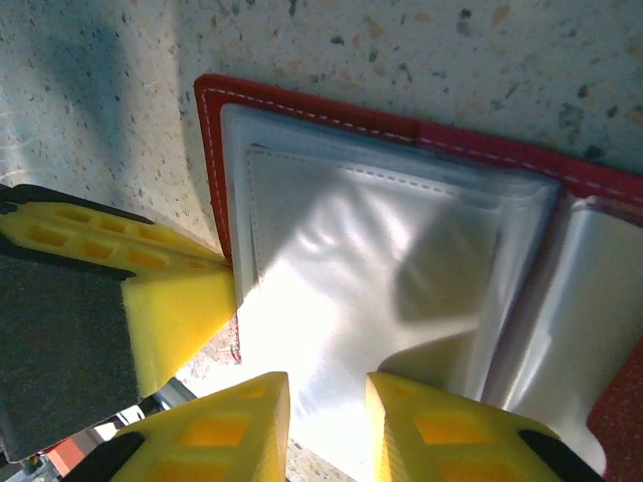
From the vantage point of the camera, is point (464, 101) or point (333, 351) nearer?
point (464, 101)

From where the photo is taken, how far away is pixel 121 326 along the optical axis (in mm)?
94

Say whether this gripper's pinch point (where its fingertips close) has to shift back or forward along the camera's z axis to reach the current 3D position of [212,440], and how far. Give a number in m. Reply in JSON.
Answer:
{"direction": "back", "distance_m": 0.021}

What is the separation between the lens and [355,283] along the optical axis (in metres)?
0.088

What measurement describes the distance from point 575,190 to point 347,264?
45 mm

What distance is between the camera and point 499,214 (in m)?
0.064

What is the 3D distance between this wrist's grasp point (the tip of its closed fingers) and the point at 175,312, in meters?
0.044

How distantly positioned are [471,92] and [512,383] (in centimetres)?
5.5

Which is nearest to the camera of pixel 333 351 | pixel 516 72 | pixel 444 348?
pixel 516 72

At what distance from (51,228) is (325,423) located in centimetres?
9.4

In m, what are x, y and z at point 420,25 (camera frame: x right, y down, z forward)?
(0.016, -0.036, 0.064)

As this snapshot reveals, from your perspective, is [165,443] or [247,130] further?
[247,130]

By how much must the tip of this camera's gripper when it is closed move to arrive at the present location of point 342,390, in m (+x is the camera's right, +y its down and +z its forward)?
(0.004, 0.005, 0.015)

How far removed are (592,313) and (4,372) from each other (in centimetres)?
12.0

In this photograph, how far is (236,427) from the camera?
0.070 m

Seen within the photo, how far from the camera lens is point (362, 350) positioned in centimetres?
9.6

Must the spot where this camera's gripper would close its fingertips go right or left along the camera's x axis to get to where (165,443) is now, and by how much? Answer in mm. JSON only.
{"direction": "left", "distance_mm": 26}

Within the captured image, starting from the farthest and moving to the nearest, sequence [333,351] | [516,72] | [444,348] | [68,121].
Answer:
[68,121] → [333,351] → [444,348] → [516,72]

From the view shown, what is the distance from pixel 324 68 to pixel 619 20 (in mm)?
48

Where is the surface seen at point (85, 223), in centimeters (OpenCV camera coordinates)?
(-6.8, -0.6, 11.2)

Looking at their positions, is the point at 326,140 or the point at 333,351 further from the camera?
the point at 333,351

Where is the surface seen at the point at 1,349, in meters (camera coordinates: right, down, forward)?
(-0.072, 0.023, 0.087)

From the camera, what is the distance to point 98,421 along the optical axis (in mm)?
101

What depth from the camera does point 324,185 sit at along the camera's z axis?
0.263ft

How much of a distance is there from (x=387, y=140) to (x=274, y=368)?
80 millimetres

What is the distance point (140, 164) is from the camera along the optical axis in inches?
5.65

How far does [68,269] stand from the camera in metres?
0.086
